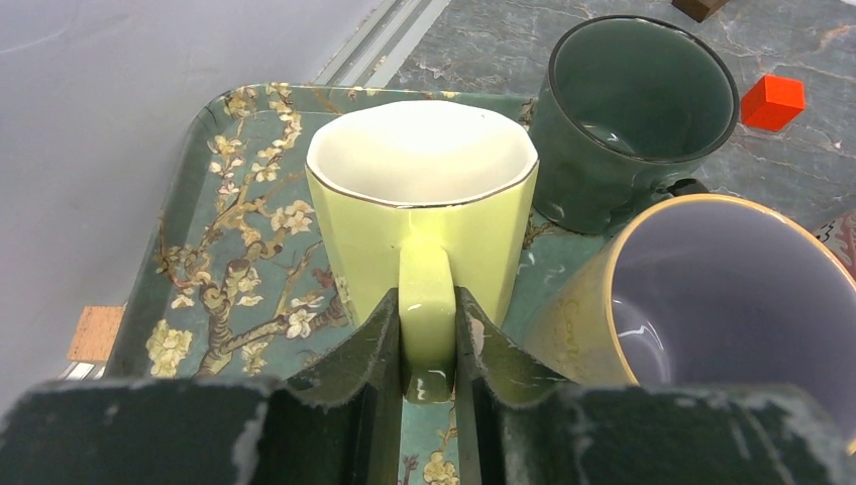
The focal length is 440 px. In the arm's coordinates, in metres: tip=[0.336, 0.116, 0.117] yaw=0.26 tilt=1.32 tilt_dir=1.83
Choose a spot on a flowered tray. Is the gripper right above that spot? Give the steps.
Flowered tray: at (233, 312)
Going straight down, the gripper lands at: (428, 298)
Offset right in the picture ≈ -0.111 m
Offset up in the picture ≈ 0.023 m, after correcting for the viewing angle (in raw pixels, the point is below the landing spot)
Picture right, in the arm's axes = (cos(yaw), sin(yaw)) = (cos(0.26), sin(0.26)) = (0.966, 0.257)
Picture up, in the arm's axes = (-sin(yaw), cos(yaw)) = (-0.257, 0.966)
Move = offset right × picture right + offset up × picture up = -0.111 × (0.966, 0.257) + 0.023 × (-0.257, 0.966) = (-0.113, -0.006) m
Goal = tip + move = (0.336, 0.116) + (-0.113, -0.006) = (0.223, 0.110) m
Length of the move = √((-0.113)² + (-0.006)²) = 0.113 m
Lined up (within 0.02 m)? 0.113 ≥ 0.02, so no
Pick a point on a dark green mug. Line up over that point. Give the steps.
Dark green mug: at (637, 105)
Going straight down, the gripper lands at: (428, 298)
Offset right in the picture ≈ 0.125 m
Offset up in the picture ≈ 0.138 m
Picture right, in the arm's axes = (cos(yaw), sin(yaw)) = (cos(0.26), sin(0.26)) = (0.966, 0.257)
Picture up, in the arm's axes = (-sin(yaw), cos(yaw)) = (-0.257, 0.966)
Move = offset right × picture right + offset up × picture up = 0.125 × (0.966, 0.257) + 0.138 × (-0.257, 0.966) = (0.085, 0.165) m
Goal = tip + move = (0.336, 0.116) + (0.085, 0.165) = (0.421, 0.281) m
Length of the move = √(0.085² + 0.165²) = 0.186 m
Lined up to begin with (within 0.02 m)? 0.186 ≥ 0.02, so no
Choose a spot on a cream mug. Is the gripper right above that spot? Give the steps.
Cream mug: at (423, 166)
Going straight down, the gripper lands at: (428, 298)
Offset right in the picture ≈ -0.002 m
Offset up in the picture ≈ 0.052 m
Picture right, in the arm's axes = (cos(yaw), sin(yaw)) = (cos(0.26), sin(0.26)) = (0.966, 0.257)
Picture up, in the arm's axes = (-sin(yaw), cos(yaw)) = (-0.257, 0.966)
Move = offset right × picture right + offset up × picture up = -0.002 × (0.966, 0.257) + 0.052 × (-0.257, 0.966) = (-0.015, 0.050) m
Goal = tip + move = (0.336, 0.116) + (-0.015, 0.050) = (0.321, 0.166) m
Length of the move = √((-0.015)² + 0.050²) = 0.052 m
Lined up (within 0.02 m)? 0.052 ≥ 0.02, so no
